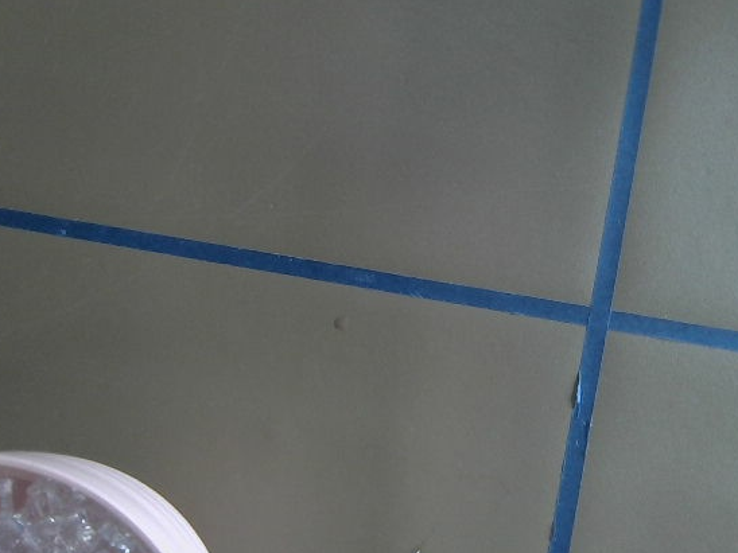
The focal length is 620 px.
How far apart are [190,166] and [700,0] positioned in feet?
0.920

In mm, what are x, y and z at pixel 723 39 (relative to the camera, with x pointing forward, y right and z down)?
(319, 182, -121)

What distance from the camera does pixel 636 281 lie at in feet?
1.041

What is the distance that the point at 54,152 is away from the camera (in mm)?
345

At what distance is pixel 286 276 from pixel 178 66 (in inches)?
5.11

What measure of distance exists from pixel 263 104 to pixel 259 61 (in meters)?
0.024

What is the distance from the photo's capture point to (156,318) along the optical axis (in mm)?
336

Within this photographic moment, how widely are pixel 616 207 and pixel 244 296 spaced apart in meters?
0.199

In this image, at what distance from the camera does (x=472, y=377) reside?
1.054 feet

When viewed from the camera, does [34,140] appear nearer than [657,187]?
No

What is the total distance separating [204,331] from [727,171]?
11.16 inches

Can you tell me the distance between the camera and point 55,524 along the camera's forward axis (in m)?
0.291

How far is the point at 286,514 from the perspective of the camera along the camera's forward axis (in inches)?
12.82

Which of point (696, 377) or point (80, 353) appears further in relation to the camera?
point (80, 353)

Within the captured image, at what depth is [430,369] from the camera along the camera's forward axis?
1.061ft

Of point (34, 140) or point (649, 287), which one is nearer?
point (649, 287)

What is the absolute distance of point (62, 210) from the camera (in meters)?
0.343

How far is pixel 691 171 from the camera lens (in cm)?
31.8

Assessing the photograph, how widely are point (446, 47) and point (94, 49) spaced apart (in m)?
0.193

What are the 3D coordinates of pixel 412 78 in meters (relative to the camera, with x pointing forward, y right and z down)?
(0.331, 0.023, -0.105)

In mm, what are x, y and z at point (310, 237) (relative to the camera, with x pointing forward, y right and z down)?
(332, -31, -21)
